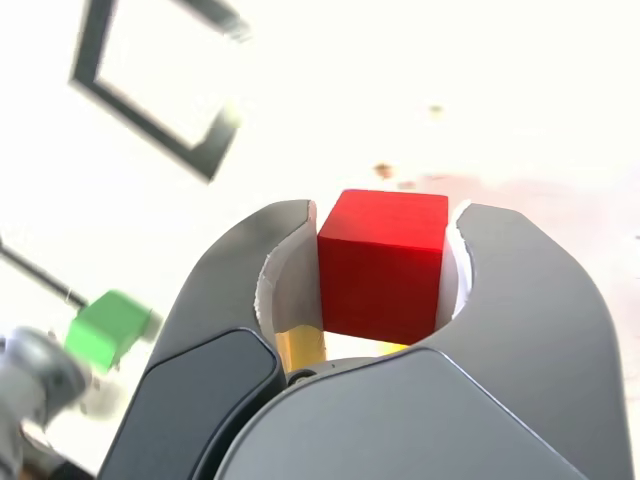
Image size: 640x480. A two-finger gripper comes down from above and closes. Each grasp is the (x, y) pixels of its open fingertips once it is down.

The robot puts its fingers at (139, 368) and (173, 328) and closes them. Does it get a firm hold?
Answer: No

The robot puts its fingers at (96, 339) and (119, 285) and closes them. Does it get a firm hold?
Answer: Yes

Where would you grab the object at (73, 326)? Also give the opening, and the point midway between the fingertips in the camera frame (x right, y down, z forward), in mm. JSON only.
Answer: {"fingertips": [[84, 299], [150, 343]], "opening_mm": 64, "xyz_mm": [-162, 66, 314]}

